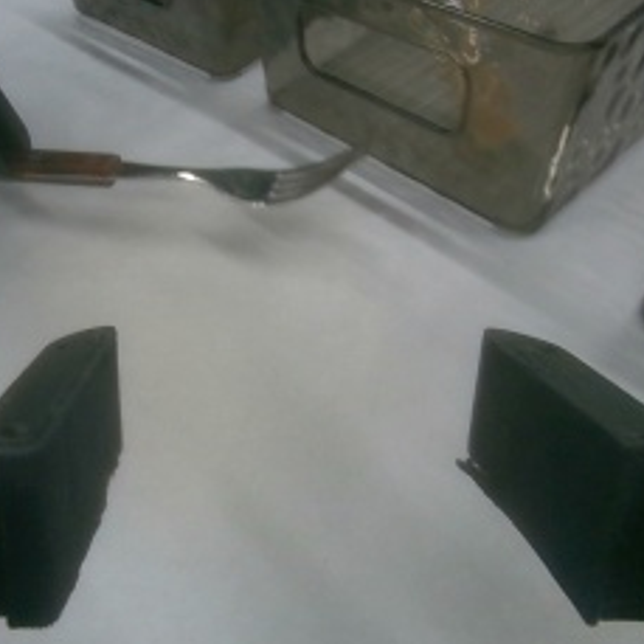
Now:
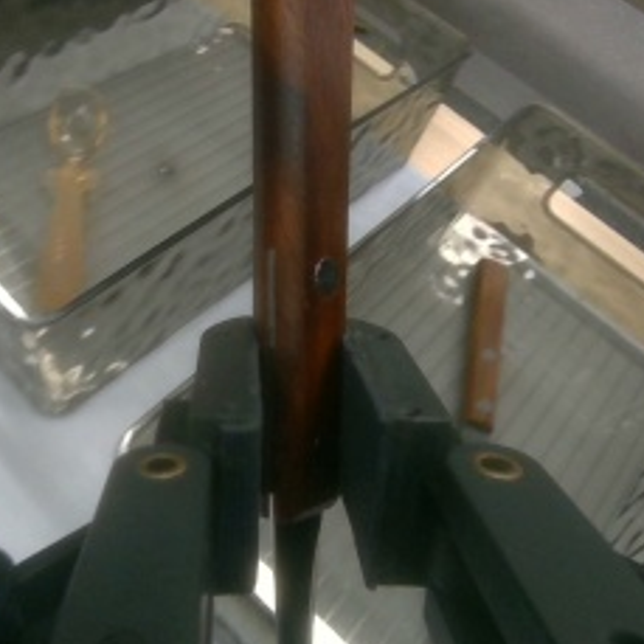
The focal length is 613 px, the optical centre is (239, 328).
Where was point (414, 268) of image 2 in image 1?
out of view
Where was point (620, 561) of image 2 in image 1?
on the gripper
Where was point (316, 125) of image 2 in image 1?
moved
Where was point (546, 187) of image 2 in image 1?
out of view
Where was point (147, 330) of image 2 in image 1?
[615, 129]
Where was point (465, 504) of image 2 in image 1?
on the gripper
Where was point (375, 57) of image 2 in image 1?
out of view
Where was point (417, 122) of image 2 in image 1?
out of view
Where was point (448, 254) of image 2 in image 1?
out of view
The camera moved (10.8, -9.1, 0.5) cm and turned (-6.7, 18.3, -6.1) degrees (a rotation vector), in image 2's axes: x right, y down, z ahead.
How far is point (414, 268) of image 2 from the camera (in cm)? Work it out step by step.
Match in image 1: out of view, so can't triangulate
Estimated depth ≈ 31.7 cm
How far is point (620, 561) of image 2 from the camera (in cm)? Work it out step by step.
Match in image 1: it moves with the camera, so can't triangulate
Estimated depth ≈ 5.6 cm
